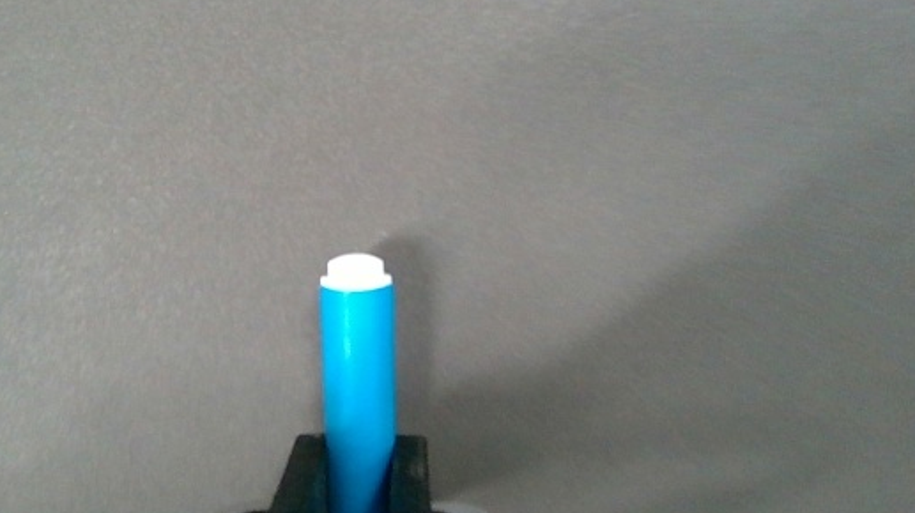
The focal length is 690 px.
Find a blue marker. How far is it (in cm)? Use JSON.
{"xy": [356, 384], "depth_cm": 14.6}
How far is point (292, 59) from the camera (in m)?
0.159
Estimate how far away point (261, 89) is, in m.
0.160
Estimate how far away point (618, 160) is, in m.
0.159
